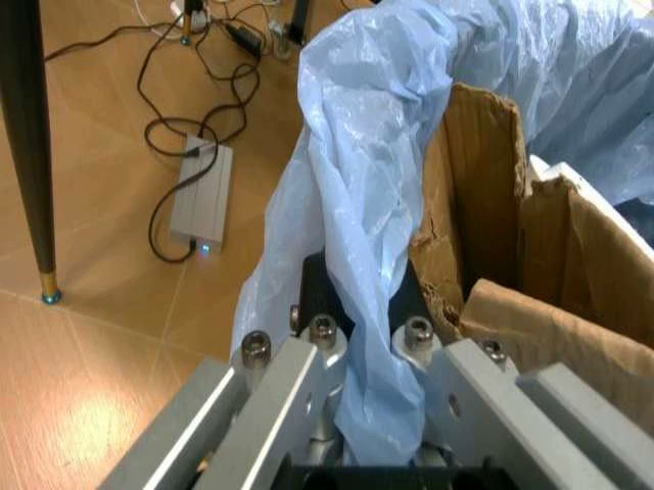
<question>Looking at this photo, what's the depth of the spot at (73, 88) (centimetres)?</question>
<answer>91.9 centimetres</answer>
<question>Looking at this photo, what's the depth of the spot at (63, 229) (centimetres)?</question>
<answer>77.8 centimetres</answer>
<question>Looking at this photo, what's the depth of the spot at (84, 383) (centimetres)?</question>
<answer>68.7 centimetres</answer>
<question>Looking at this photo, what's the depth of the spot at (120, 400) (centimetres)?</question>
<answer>70.0 centimetres</answer>
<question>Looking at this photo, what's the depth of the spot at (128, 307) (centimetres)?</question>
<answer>77.1 centimetres</answer>
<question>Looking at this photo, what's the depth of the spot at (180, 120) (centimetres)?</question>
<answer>101.5 centimetres</answer>
